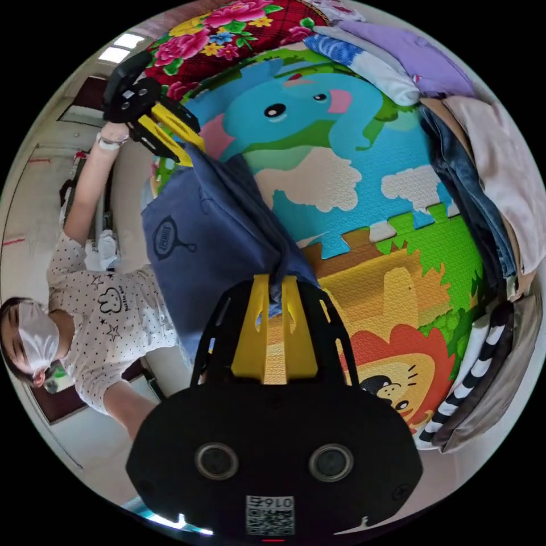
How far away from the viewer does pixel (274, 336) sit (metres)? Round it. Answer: around 0.27 metres
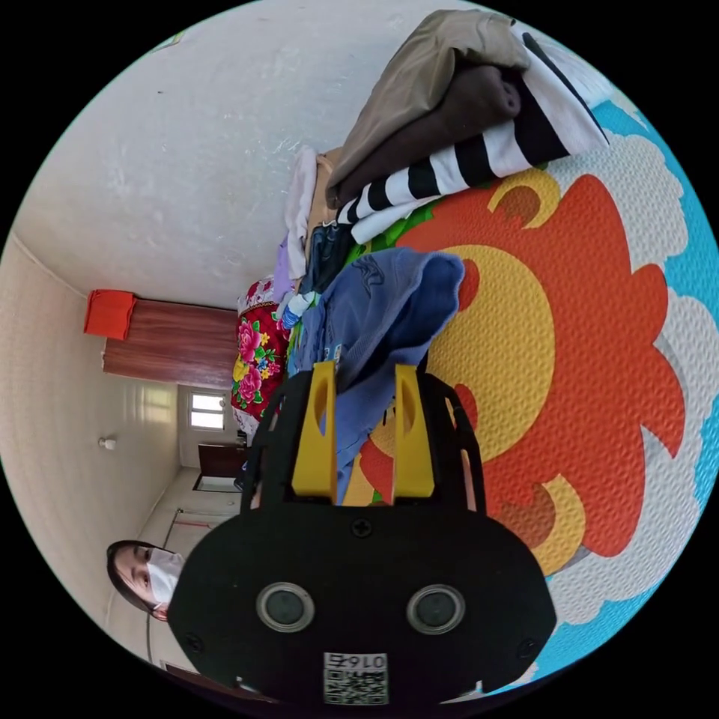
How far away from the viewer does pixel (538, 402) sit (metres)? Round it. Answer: around 0.10 metres
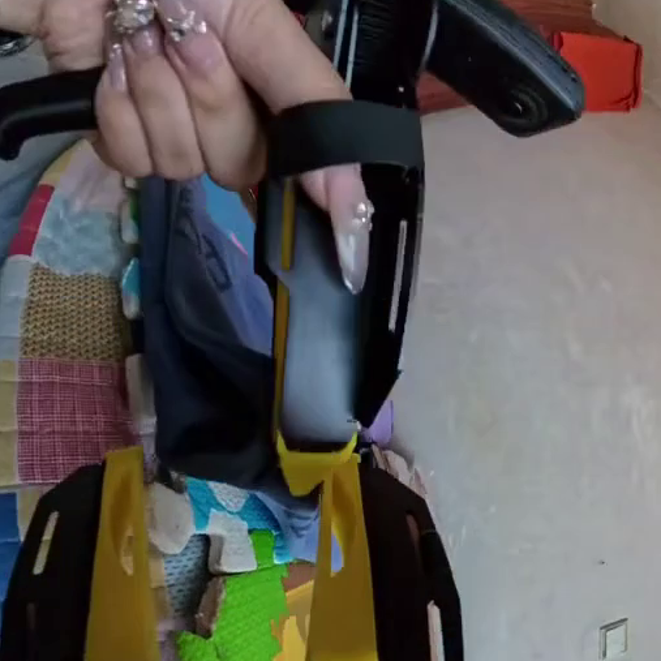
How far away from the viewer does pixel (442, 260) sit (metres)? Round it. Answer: around 1.31 metres
